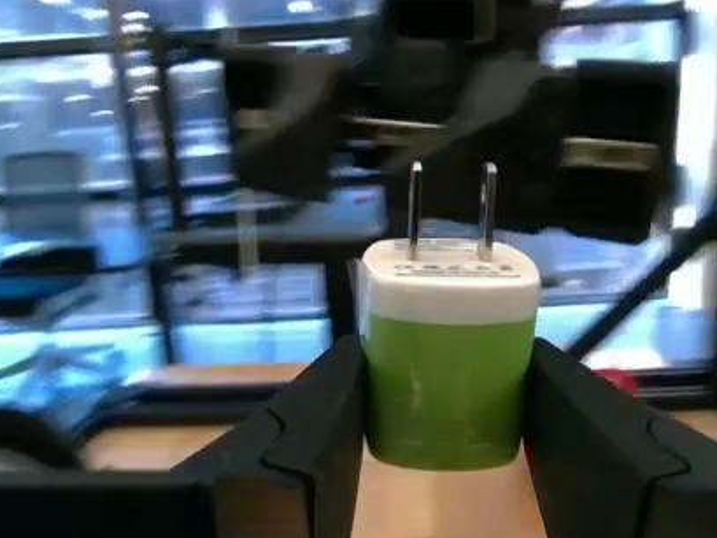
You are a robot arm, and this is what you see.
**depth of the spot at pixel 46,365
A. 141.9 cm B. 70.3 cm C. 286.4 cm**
C

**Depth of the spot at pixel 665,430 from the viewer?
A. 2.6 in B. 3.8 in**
A

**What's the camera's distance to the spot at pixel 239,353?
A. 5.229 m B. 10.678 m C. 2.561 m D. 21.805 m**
C

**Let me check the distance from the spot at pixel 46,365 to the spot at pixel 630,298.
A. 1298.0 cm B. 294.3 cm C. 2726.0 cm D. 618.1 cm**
B

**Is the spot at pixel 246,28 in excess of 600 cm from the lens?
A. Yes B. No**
B

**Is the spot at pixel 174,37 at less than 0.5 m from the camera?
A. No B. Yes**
A

